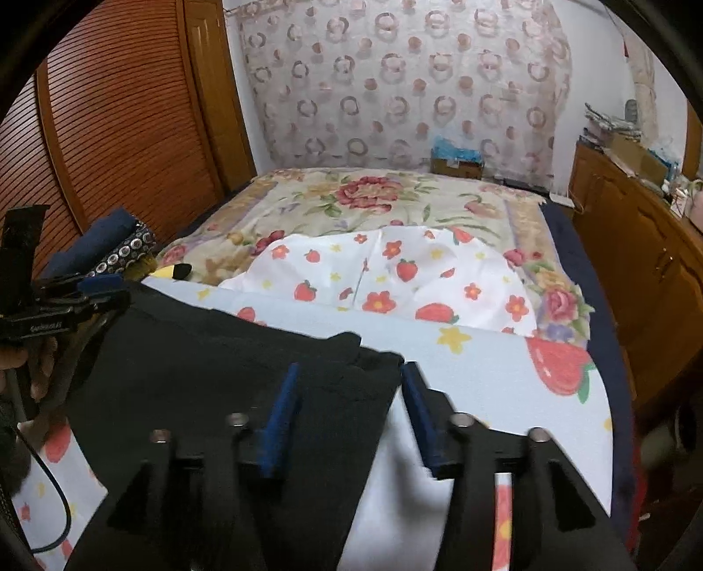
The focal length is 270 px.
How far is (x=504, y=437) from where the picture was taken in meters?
0.068

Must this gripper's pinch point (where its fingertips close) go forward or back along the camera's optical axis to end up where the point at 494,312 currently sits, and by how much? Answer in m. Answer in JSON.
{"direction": "forward", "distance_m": 0.341}

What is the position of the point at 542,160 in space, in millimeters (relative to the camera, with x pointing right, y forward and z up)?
(1205, 1233, 861)

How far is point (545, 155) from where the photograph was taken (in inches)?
47.28

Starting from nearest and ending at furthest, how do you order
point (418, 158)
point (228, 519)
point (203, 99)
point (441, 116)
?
point (228, 519)
point (203, 99)
point (441, 116)
point (418, 158)

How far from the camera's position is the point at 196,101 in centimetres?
83.2

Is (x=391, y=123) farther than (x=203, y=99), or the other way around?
(x=391, y=123)

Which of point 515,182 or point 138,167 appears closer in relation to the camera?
point 138,167

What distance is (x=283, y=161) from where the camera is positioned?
1.911m

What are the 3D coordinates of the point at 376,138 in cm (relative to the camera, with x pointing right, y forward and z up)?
(17.4, 158.4, 105.6)

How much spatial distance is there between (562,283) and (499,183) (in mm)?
1095

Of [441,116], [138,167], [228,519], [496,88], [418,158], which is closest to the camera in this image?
[228,519]

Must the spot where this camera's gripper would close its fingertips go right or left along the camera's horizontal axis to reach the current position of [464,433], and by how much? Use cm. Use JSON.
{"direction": "right", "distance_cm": 3.3}

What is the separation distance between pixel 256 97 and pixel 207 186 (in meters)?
1.064

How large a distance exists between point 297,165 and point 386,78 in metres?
0.948

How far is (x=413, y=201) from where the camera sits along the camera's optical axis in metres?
0.953

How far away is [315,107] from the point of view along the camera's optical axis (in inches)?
60.01

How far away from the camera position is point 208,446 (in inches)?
2.52

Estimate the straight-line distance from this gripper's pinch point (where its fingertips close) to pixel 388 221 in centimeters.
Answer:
80.6

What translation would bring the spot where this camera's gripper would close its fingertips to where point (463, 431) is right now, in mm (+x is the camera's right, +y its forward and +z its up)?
(33, -58, -4)

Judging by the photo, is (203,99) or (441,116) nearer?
(203,99)

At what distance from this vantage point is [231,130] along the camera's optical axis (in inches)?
63.32

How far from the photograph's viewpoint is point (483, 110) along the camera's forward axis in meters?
1.199

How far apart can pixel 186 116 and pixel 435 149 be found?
1.390 metres

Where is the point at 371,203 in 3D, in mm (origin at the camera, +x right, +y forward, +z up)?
(78, 972, 352)

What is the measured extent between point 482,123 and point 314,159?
119.9cm

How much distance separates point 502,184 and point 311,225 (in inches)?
49.69
